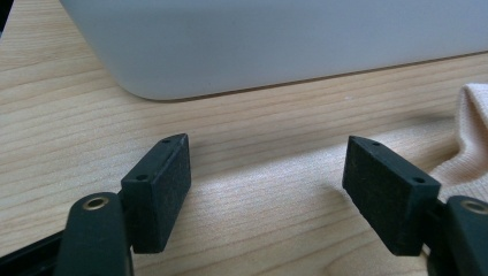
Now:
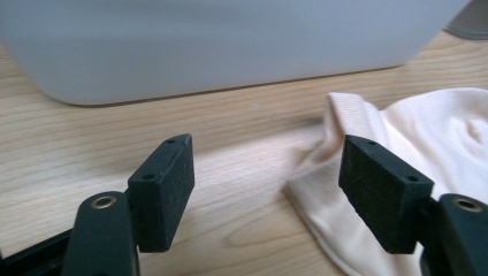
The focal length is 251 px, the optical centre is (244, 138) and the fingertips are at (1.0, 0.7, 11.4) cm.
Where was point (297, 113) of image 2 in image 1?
[402, 108]
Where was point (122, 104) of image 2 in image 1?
[200, 98]
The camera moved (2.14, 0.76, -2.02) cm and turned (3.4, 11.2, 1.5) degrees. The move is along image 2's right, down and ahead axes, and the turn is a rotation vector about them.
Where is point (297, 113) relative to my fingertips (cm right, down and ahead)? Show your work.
Same point in image 1: (402, 108)
Lens distortion: small
With the camera's turn undone = (402, 108) rotated by (-3.4, -11.2, -1.5) degrees = (339, 122)
Shift in x = 339 - 297 = 42 px
Pixels from centre = 339 - 244 = 95 px
Depth = (focal length * move right - pixels from centre * move ahead) / shift = (251 * 2.14 - 95 * (-2.02)) / 42 = (537.14 - (-191.9)) / 42 = 729.04 / 42 = 17.4 cm
Right of the camera = (x - centre x) * depth / focal length = (297 - 244) * 17.4 / 251 = 3.7 cm
Down from the camera = (y - centre y) * depth / focal length = (113 - 138) * 17.4 / 251 = -1.7 cm
From the fingertips = (right, down, depth) - fingertips = (3.7, -1.7, 17.4) - (1.0, 0.7, 11.4) = (2.7, -2.4, 6.0) cm
Between the fingers? no
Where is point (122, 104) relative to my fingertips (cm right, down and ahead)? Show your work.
Same point in image 1: (200, 98)
Lens distortion: small
With the camera's turn undone = (200, 98) rotated by (-3.4, -11.2, -1.5) degrees = (147, 113)
Shift in x = 147 - 122 = 25 px
Pixels from centre = 147 - 244 = -97 px
Depth = (focal length * move right - pixels from centre * move ahead) / shift = (251 * 2.14 - (-97) * (-2.02)) / 25 = (537.14 - 195.94) / 25 = 341.2 / 25 = 13.6 cm
Right of the camera = (x - centre x) * depth / focal length = (122 - 244) * 13.6 / 251 = -6.6 cm
Down from the camera = (y - centre y) * depth / focal length = (104 - 138) * 13.6 / 251 = -1.8 cm
From the fingertips = (right, down, depth) - fingertips = (-6.6, -1.8, 13.6) - (1.0, 0.7, 11.4) = (-7.6, -2.5, 2.2) cm
Between the fingers? no
